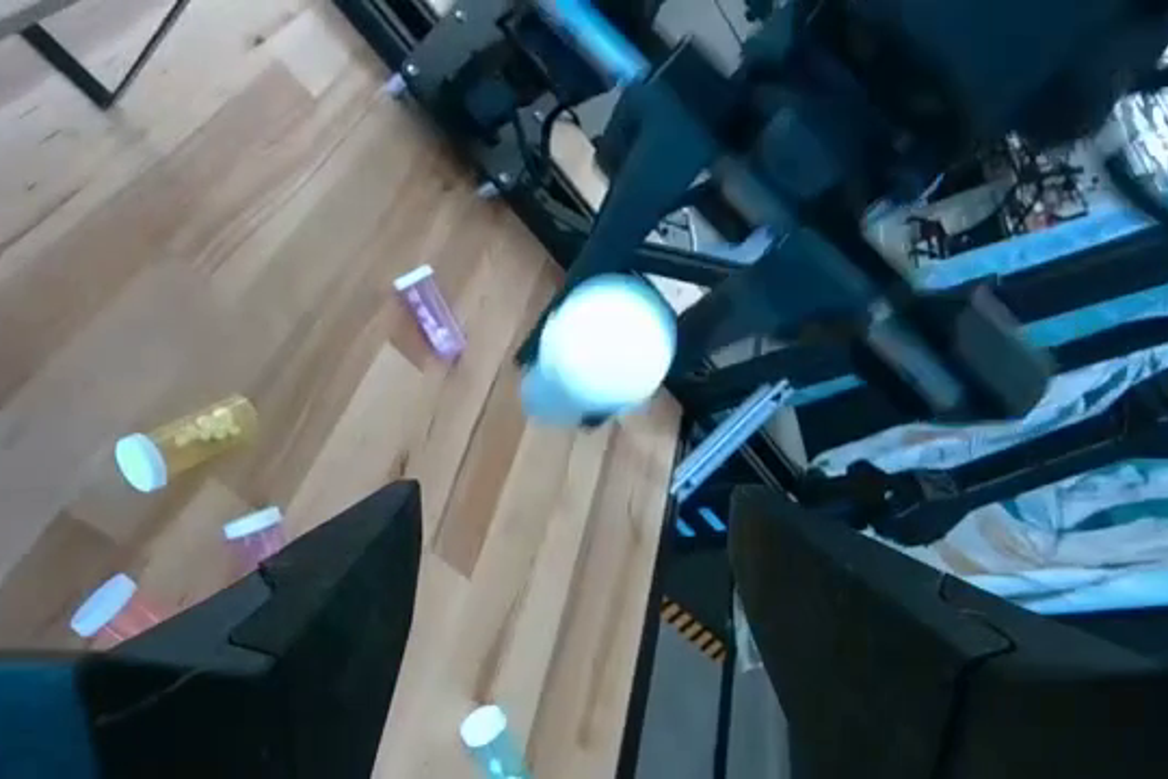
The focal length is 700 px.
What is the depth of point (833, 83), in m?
0.20
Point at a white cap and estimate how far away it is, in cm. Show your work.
Pixel: (139, 455)
Edge pixels: (127, 435), (154, 489)
Size in the image = √((154 − 127)² + (489 − 435)²) = 60 px
Real size ≈ 2.7 cm
Depth = focal length × real size ÷ size in the image = 700 × 2.7 ÷ 60 = 31.5 cm
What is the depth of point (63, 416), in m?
0.31
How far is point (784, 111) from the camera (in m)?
0.20
